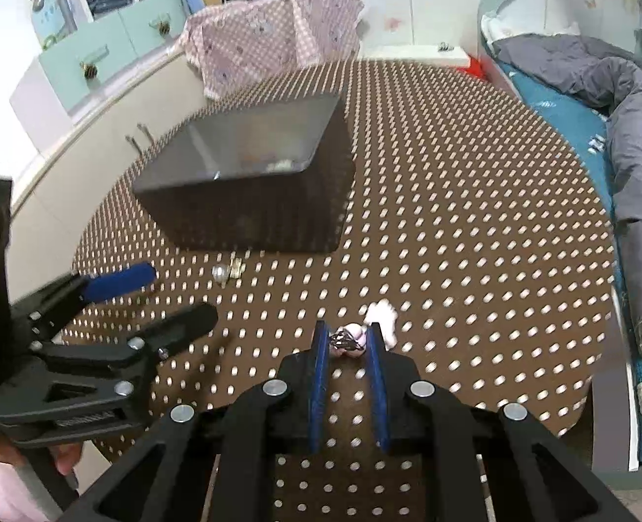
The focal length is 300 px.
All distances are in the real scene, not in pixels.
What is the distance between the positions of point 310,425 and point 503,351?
0.12m

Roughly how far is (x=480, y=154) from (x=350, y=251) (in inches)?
5.75

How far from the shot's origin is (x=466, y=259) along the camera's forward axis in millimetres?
168

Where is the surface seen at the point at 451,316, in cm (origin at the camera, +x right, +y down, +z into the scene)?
(6.9, 3.0, 15.0)

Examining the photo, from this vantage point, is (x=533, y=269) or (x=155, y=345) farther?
(x=533, y=269)

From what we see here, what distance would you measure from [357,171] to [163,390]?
0.705ft

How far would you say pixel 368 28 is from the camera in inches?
51.20

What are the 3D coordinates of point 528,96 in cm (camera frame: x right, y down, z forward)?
(71.5, -58.3, 76.5)

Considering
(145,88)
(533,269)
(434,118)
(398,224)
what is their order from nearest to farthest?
(533,269)
(398,224)
(434,118)
(145,88)

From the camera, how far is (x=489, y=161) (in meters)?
0.21

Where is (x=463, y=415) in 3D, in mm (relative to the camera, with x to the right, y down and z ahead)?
(34, 38, 61)

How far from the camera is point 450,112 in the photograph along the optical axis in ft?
0.88

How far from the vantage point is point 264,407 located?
0.07 m

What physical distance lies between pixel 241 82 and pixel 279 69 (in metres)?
0.18

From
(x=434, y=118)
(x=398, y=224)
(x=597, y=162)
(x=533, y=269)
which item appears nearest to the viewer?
(x=533, y=269)

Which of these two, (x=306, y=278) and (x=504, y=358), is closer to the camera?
(x=504, y=358)

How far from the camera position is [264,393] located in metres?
0.07

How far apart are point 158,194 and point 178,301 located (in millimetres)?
77

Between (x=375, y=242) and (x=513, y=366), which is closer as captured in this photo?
(x=513, y=366)

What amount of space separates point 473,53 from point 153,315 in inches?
73.39

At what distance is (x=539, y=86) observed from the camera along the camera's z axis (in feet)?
2.54

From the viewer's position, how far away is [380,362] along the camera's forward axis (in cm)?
9.0

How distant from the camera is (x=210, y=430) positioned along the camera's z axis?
6.6 centimetres
